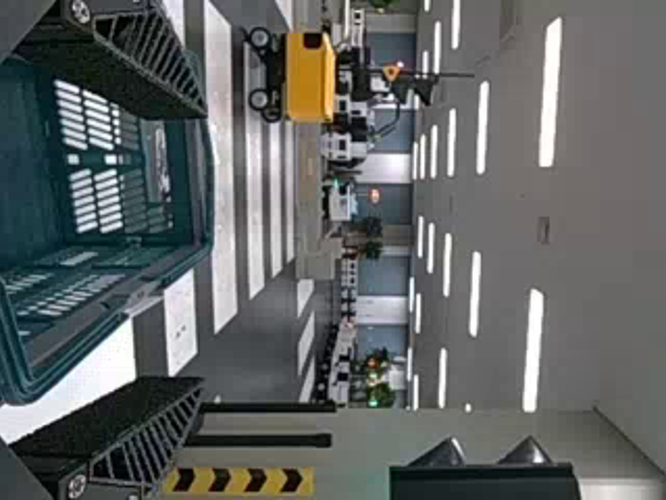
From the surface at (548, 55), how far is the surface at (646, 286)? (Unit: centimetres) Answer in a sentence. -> The segment joining the surface at (548, 55) and the surface at (646, 286) has a length of 240.5 centimetres.
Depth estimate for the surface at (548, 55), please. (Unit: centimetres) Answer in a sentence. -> The surface at (548, 55) appears at a camera distance of 384.8 centimetres.
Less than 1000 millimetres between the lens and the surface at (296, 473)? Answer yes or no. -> No.
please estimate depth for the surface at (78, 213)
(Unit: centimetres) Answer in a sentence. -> Relative to the camera, the surface at (78, 213) sits at a depth of 49.2 centimetres.
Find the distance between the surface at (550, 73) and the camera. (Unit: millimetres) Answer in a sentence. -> From where the picture was taken, the surface at (550, 73) is about 3800 millimetres away.
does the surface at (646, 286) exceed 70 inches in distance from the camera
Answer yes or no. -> Yes.
